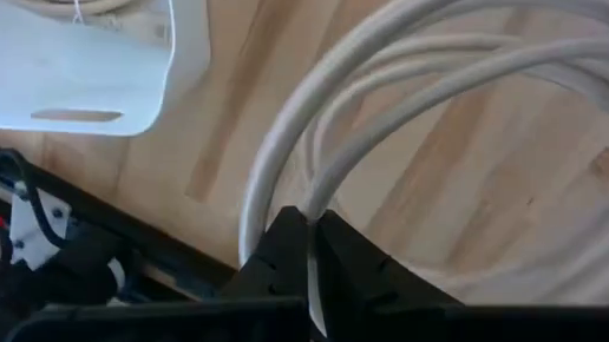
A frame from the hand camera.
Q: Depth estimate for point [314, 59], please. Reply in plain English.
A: I'd estimate 0.252 m.
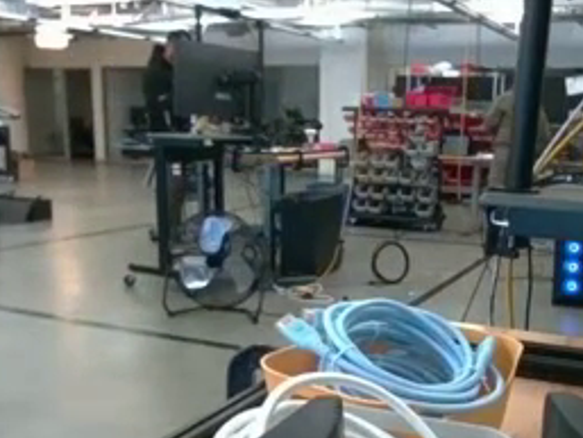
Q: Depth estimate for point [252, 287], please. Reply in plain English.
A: I'd estimate 4.615 m.
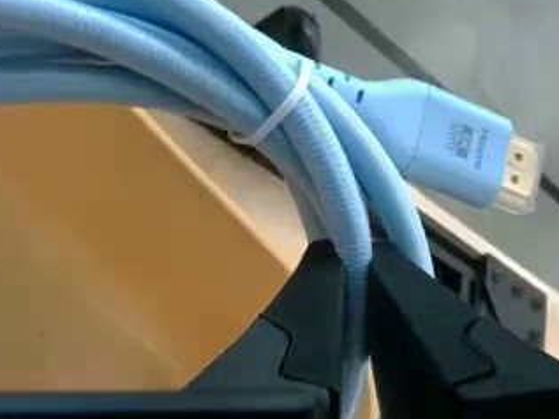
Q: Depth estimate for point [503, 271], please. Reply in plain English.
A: I'd estimate 0.327 m.
